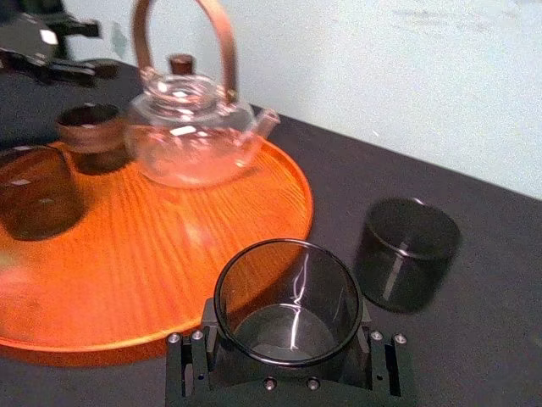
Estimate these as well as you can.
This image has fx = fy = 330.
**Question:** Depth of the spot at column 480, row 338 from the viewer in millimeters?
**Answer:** 227 millimeters, roughly.

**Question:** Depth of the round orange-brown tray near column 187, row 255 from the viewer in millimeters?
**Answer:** 279 millimeters, roughly.

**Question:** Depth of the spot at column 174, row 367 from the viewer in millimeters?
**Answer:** 142 millimeters, roughly.

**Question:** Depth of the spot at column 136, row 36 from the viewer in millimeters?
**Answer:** 339 millimeters, roughly.

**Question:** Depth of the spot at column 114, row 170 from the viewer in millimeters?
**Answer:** 381 millimeters, roughly.

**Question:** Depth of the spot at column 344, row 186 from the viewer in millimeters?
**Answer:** 374 millimeters, roughly.

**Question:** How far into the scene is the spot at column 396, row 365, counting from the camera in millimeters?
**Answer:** The depth is 143 millimeters.

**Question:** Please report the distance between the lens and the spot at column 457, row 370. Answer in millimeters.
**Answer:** 209 millimeters from the camera.

